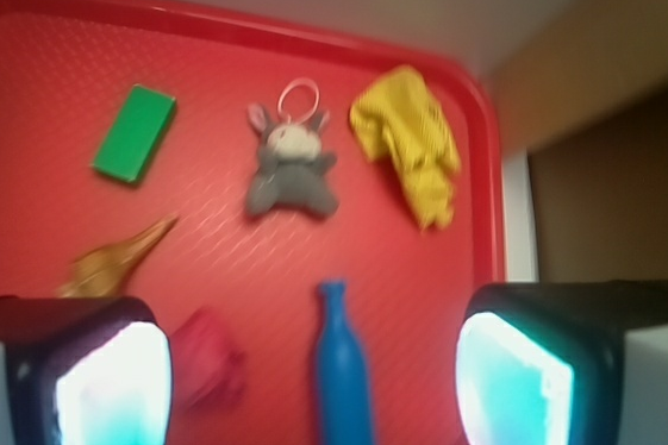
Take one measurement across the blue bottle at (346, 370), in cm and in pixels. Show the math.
Physical span: about 3.1 cm
Edge pixels: (314, 373), (367, 369)
Span in the image = sqrt((367 - 314)^2 + (373 - 369)^2) = 53 px
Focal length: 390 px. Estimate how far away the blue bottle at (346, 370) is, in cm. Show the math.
Distance = focal length * physical span / span in the image = 390 * 3.1 / 53 = 22.8 cm
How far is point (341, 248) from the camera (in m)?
0.267
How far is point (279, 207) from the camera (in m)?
0.266
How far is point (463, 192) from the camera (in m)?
0.293
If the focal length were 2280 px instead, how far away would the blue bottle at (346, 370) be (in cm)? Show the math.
Distance = focal length * physical span / span in the image = 2280 * 3.1 / 53 = 133.4 cm
